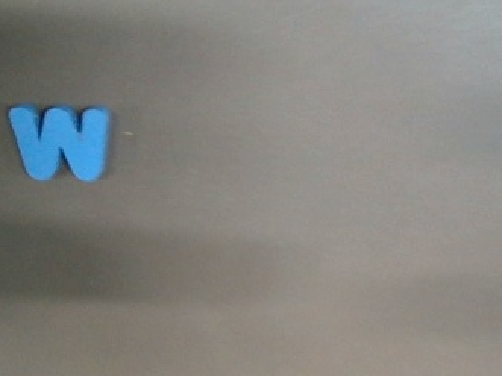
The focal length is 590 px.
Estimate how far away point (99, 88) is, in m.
0.241
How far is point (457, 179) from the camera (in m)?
0.268
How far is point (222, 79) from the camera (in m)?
0.243
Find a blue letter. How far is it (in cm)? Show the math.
Location: (53, 137)
Endpoints: (17, 141), (107, 145)
Span in pixels = sqrt((107 - 17)^2 + (145 - 141)^2) = 90 px
True span: about 3.6 cm
Distance from the camera = focal length * true span / span in pixels = 590 * 3.6 / 90 = 23.6 cm
